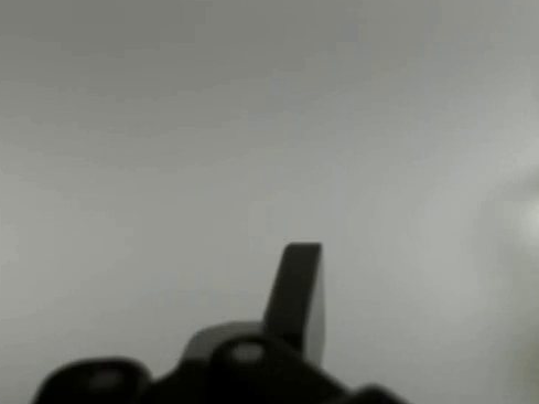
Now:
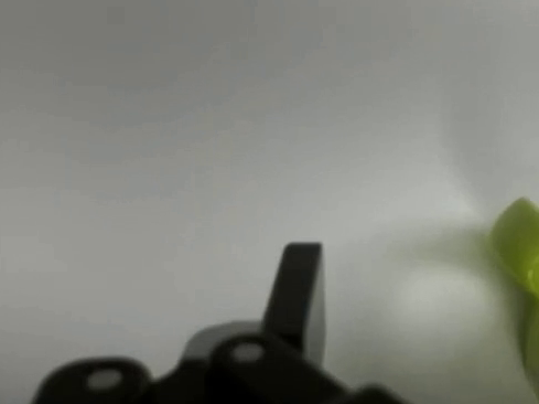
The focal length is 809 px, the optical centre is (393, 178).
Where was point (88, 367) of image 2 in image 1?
on the gripper
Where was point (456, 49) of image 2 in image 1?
[537, 39]
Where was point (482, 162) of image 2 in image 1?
out of view
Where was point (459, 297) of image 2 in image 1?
out of view
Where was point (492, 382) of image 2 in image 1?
out of view
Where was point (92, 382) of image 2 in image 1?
on the gripper
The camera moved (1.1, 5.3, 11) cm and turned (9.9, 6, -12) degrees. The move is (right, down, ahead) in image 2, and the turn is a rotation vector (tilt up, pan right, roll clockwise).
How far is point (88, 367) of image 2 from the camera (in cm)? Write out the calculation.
Same point in image 1: it moves with the camera, so can't triangulate
Depth: about 10.8 cm
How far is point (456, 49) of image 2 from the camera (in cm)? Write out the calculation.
Same point in image 1: (537, 39)
Lens distortion: small
With the camera's turn undone = (537, 39) rotated by (-9.9, -6, 12) degrees = (461, 203)
Shift in y = 203 - 49 = 154 px
Pixels from centre = 203 - 178 = 25 px
Depth = (focal length * move down - pixels from centre * move ahead) / shift = (809 * 5.3 - 25 * 11) / 154 = (4287.7 - 275) / 154 = 4012.7 / 154 = 26.1 cm
